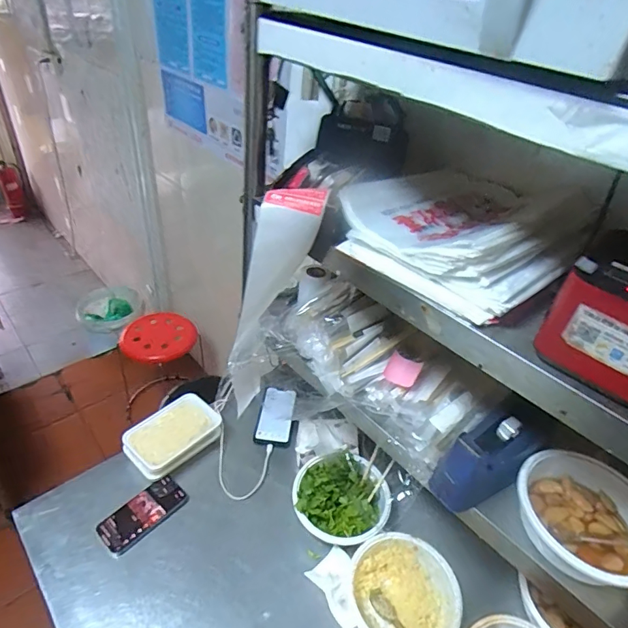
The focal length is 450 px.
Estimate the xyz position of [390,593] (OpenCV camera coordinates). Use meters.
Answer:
(0.125, 0.455, 0.729)

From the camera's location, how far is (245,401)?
909mm

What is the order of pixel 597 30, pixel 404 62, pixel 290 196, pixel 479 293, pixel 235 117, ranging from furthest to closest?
pixel 235 117
pixel 290 196
pixel 479 293
pixel 404 62
pixel 597 30

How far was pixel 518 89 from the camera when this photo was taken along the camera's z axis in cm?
38.6

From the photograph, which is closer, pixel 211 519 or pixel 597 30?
pixel 597 30

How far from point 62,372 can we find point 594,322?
2.417 m

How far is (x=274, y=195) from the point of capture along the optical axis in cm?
61.4

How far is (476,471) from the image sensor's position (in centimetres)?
56.9

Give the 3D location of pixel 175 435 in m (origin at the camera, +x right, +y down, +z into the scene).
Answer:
(-0.273, 0.239, 0.886)

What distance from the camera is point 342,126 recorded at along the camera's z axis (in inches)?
30.96

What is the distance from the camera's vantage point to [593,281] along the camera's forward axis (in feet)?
1.356

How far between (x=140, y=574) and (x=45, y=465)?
1.658 meters

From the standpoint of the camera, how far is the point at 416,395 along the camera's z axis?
718 mm

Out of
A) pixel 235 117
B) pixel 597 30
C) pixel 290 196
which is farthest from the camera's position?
pixel 235 117

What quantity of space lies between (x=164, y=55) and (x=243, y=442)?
1535mm

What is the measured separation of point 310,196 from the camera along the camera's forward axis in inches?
23.94

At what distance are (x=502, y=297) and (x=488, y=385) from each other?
26.2 centimetres

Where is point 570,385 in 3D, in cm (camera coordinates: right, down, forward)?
(26.1, 7.3, 45.6)

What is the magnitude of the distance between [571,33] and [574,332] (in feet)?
0.825

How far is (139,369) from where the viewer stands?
2.261 metres

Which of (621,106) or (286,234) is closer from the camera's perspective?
(621,106)

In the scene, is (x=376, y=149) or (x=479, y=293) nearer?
(x=479, y=293)

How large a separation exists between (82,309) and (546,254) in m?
2.564
